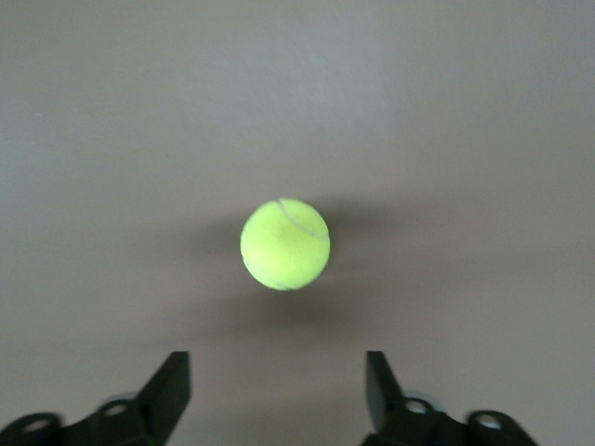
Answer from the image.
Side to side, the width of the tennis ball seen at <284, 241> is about 6.4 cm.
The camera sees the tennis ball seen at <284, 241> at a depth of 24.9 cm.
